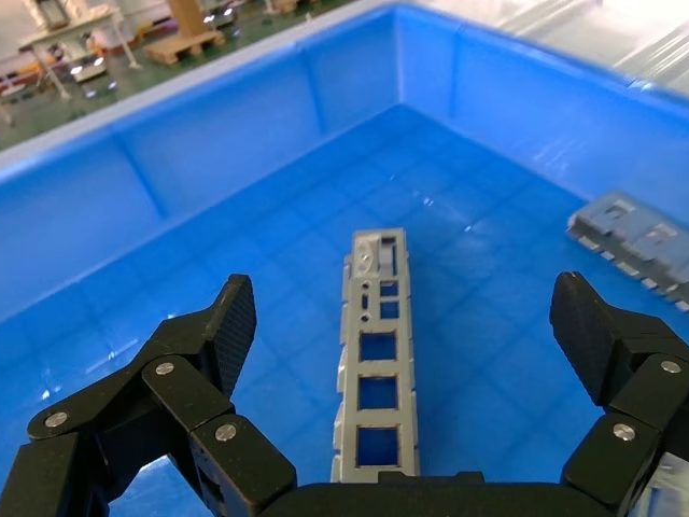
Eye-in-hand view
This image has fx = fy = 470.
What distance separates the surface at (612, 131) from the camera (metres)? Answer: 0.247m, roughly.
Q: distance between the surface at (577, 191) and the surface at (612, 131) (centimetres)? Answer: 4.6cm or so.
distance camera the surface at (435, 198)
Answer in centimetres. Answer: 30.4cm, roughly.
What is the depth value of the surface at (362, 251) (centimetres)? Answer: Close to 25.4cm.
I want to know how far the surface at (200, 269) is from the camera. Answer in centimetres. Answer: Roughly 29.6cm.
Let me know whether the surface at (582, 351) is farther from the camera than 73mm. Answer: Yep
